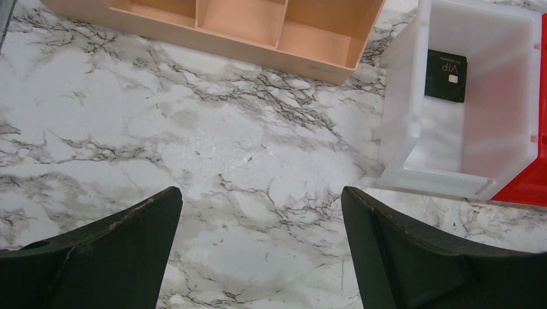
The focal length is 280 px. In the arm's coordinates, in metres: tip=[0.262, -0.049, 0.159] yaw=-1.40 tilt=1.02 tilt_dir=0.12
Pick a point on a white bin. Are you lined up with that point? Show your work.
White bin: at (458, 147)
Going straight down, the gripper lands at: (255, 196)
Offset right in the image: about 0.233 m
Offset up in the image: about 0.054 m
Image right, in the arm's axes = (cos(yaw), sin(yaw)) = (cos(-1.40), sin(-1.40)) = (0.170, -0.985)
Image up, in the arm's axes = (-sin(yaw), cos(yaw)) = (0.985, 0.170)
Move = offset right * image right + offset up * image up = 0.233 * (0.170, -0.985) + 0.054 * (0.985, 0.170) = (0.093, -0.220) m
Target = tip + move = (0.262, -0.049) + (0.093, -0.220) = (0.355, -0.269) m
Distance to move = sqrt(0.093^2 + (-0.220)^2) = 0.239 m
Lined up (within 0.02 m)? 0.239 >= 0.02, so no
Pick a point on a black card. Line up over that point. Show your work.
Black card: at (447, 64)
Going straight down, the gripper lands at: (255, 196)
Offset right in the image: about 0.223 m
Offset up in the image: about 0.153 m
Image right, in the arm's axes = (cos(yaw), sin(yaw)) = (cos(-1.40), sin(-1.40)) = (0.170, -0.985)
Image up, in the arm's axes = (-sin(yaw), cos(yaw)) = (0.985, 0.170)
Move = offset right * image right + offset up * image up = 0.223 * (0.170, -0.985) + 0.153 * (0.985, 0.170) = (0.189, -0.194) m
Target = tip + move = (0.262, -0.049) + (0.189, -0.194) = (0.451, -0.243) m
Distance to move = sqrt(0.189^2 + (-0.194)^2) = 0.271 m
Lined up already (within 0.02 m)? 0.271 >= 0.02, so no
